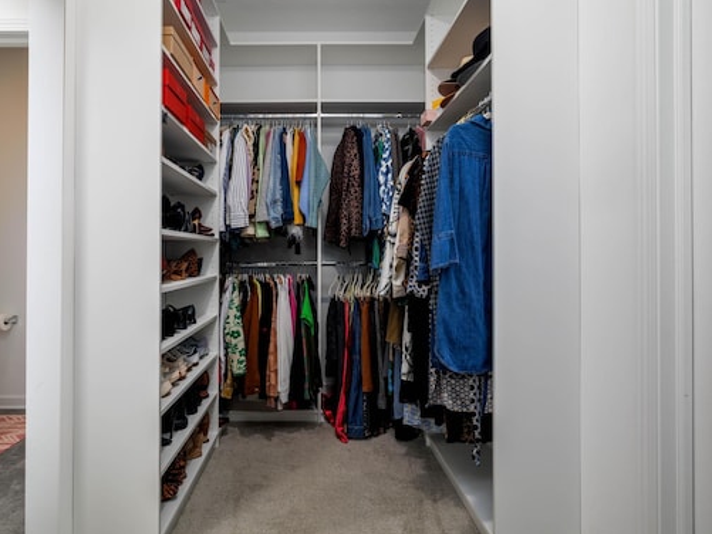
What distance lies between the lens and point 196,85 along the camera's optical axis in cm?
167

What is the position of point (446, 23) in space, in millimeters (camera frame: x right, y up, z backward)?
(487, 1353, -2047)

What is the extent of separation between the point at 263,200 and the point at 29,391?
1.42 meters

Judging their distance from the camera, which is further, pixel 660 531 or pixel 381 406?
pixel 381 406

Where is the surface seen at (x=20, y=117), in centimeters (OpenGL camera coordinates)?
(-239, 107, -231)

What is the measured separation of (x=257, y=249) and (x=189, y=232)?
0.84 metres

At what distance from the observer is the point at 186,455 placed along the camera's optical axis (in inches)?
68.1

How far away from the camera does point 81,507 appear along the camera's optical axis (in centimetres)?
114

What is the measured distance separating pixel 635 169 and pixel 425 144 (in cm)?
121

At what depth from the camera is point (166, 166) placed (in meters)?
1.33

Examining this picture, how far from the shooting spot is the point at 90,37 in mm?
1108

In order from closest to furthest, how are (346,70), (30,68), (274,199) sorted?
(30,68) → (274,199) → (346,70)

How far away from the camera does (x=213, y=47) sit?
79.2 inches

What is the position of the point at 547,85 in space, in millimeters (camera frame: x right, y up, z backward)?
(614, 595, -1254)

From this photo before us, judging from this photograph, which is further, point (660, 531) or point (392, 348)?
point (392, 348)

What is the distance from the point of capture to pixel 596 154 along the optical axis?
122 centimetres

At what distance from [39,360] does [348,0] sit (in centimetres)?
246

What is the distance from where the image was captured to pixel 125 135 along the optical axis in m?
1.14

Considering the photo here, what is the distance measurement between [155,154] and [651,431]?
1.67m

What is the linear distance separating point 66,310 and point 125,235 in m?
0.30

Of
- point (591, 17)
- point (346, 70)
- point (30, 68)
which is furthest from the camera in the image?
point (346, 70)

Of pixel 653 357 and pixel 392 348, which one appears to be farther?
pixel 392 348

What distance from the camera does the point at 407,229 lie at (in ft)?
5.56
